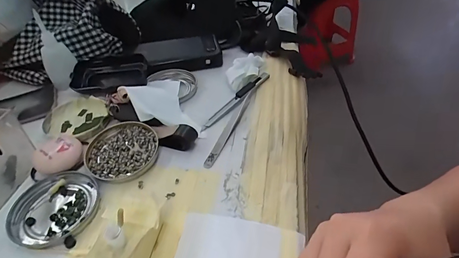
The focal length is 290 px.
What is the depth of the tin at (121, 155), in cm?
32.4
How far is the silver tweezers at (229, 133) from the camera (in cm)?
35.5
